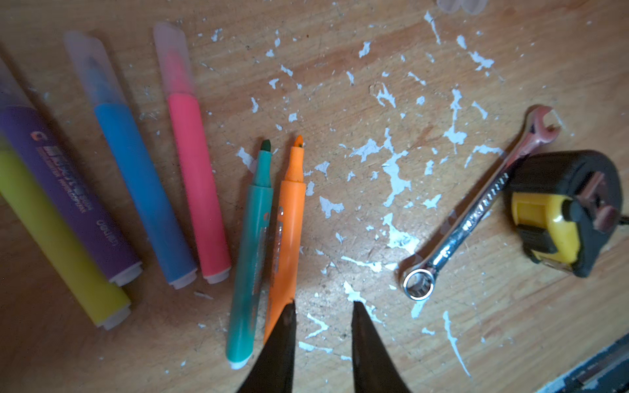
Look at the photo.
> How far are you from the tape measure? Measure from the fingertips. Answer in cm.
15.4
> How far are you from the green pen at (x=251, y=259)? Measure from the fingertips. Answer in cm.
5.2
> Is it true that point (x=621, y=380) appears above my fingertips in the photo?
no
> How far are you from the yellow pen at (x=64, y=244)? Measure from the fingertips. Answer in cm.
13.2
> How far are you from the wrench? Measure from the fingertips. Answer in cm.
13.0
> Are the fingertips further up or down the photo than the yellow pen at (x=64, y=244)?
down
